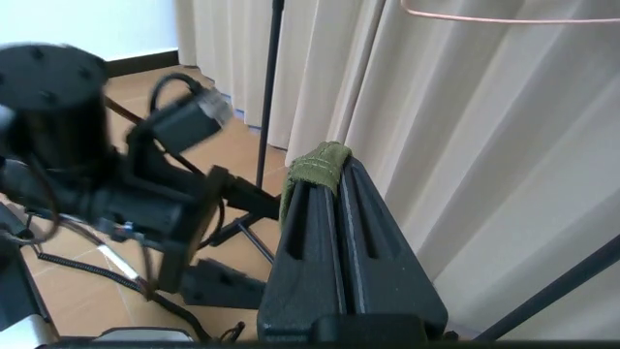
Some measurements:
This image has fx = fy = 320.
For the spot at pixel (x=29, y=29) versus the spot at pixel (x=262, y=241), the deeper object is the spot at pixel (x=29, y=29).
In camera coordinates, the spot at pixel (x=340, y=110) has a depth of 102 cm.
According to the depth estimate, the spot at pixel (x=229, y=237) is 108 cm from the camera.
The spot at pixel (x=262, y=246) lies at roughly 106 cm from the camera.
